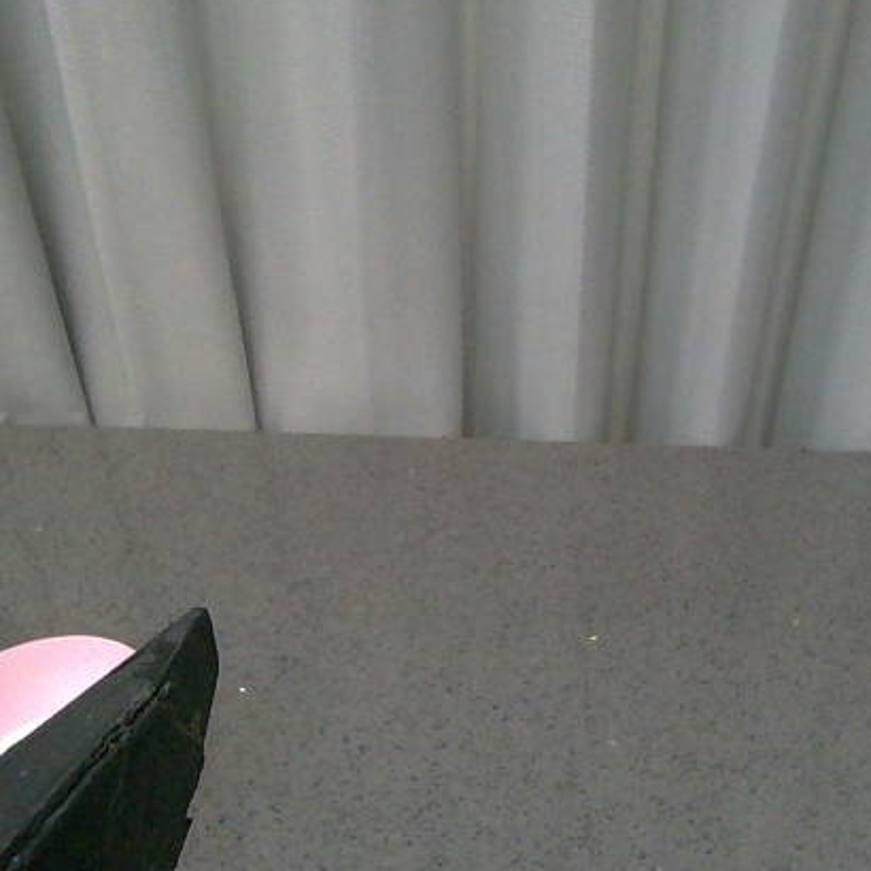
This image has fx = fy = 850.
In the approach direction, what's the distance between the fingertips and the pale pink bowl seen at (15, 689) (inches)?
9.2
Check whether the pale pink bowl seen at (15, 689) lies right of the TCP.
no
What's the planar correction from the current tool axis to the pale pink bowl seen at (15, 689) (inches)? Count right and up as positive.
(-9.7, -10.2)
